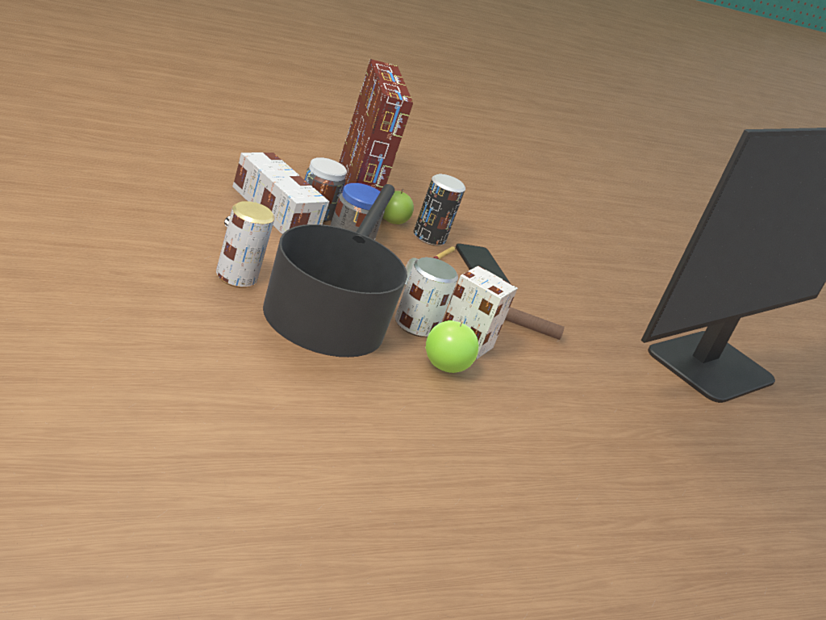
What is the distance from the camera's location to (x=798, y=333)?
2.240 meters

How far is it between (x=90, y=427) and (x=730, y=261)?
1.033 metres

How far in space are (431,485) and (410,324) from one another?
37.3 cm

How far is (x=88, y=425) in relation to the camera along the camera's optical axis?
130.5 cm

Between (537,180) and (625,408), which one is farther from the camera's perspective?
(537,180)

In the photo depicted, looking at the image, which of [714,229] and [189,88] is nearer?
[714,229]

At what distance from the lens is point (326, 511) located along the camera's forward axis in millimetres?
1308

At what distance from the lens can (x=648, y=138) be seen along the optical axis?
10.272 ft

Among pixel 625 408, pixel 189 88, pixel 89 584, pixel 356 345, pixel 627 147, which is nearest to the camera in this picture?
pixel 89 584

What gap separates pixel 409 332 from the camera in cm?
173.1

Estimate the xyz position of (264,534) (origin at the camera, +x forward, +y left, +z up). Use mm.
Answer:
(1241, 169, -256)

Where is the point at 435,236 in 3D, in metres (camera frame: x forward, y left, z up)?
(2.034, -0.042, 0.138)

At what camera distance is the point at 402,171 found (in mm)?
2320

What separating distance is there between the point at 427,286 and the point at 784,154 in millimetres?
584

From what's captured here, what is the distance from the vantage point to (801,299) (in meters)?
2.077

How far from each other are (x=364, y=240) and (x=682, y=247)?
1008 mm

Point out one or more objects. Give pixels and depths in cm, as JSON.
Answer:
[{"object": "box", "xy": [481, 305], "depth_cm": 169.7}]

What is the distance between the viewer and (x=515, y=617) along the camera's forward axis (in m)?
1.253
